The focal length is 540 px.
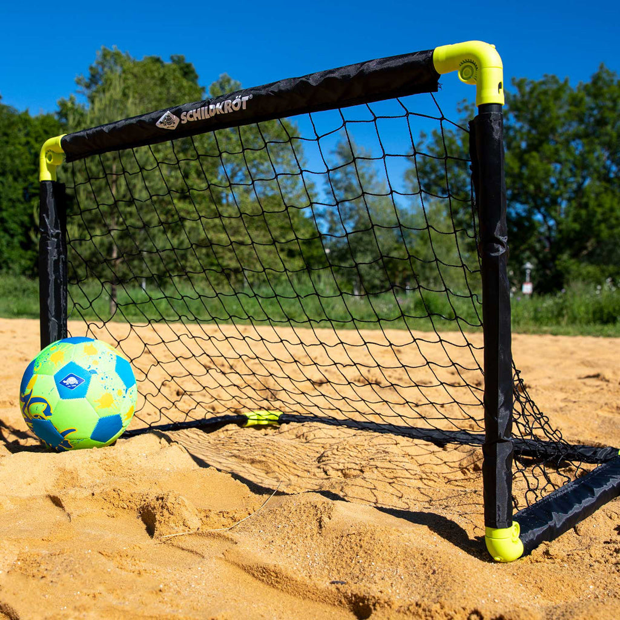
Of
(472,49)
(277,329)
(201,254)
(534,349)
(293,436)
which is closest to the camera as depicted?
(472,49)

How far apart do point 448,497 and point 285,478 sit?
0.78 metres

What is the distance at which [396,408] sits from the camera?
3941 mm

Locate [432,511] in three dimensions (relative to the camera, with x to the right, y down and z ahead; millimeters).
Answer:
(499, 822, 2199)

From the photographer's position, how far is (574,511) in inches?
82.0

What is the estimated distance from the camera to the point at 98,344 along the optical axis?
2867 millimetres

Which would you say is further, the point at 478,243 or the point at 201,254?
the point at 201,254

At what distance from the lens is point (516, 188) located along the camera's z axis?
28188 mm

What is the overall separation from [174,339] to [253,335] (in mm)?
1206

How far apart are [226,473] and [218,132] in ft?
65.8

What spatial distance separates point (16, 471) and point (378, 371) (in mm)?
3302

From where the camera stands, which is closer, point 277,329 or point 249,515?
point 249,515

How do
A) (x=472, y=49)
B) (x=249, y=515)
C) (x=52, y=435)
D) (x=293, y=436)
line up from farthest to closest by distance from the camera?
(x=293, y=436) → (x=52, y=435) → (x=249, y=515) → (x=472, y=49)

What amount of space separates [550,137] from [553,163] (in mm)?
1426

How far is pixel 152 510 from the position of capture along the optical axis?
2100 mm

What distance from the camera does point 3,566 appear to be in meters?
1.65

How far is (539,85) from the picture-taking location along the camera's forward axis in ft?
91.7

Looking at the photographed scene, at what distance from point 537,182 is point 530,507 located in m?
28.0

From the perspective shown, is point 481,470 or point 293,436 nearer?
point 481,470

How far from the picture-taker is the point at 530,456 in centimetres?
295

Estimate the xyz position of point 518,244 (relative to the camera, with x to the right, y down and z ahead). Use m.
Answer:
(10.82, -3.41, 28.02)

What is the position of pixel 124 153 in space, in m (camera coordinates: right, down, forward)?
(-4.22, -3.56, 12.29)

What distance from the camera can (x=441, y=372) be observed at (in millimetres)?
5199
